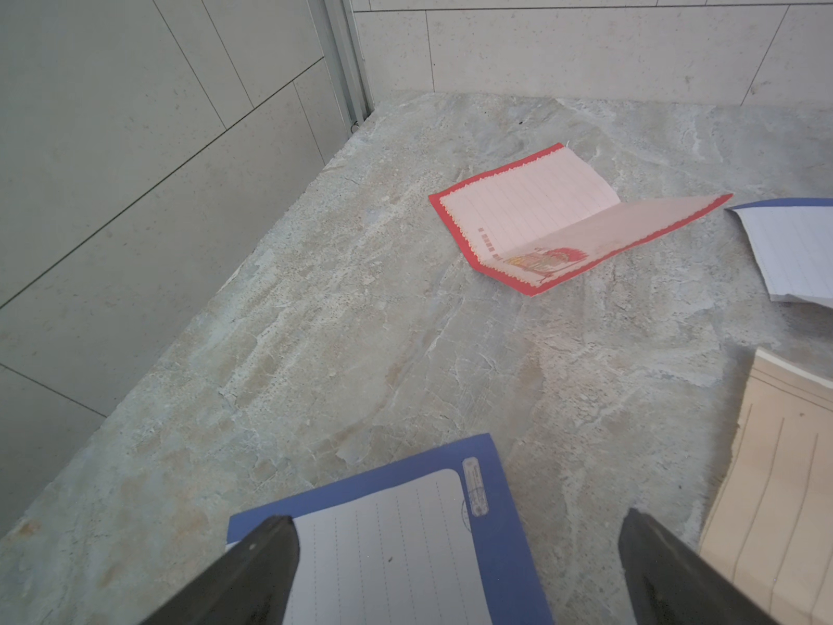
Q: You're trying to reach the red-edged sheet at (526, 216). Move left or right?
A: Right for the red-edged sheet at (526, 216).
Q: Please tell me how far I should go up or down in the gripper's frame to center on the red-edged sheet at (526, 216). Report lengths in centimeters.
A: I'd say 4.2cm up.
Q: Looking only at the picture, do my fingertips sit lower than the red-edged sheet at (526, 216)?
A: Yes.
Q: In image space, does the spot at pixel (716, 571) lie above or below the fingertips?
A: In the 2D image, the spot at pixel (716, 571) is below the fingertips.
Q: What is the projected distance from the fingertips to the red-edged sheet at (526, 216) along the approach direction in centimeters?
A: 19.5cm.
